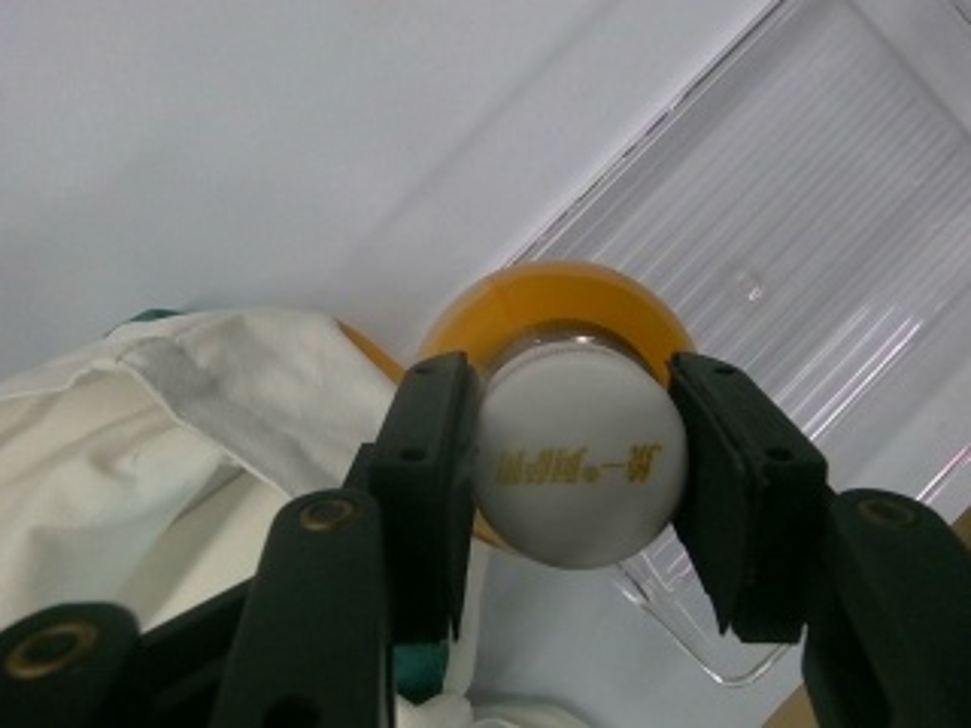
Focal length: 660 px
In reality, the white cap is 0.028 m wide.
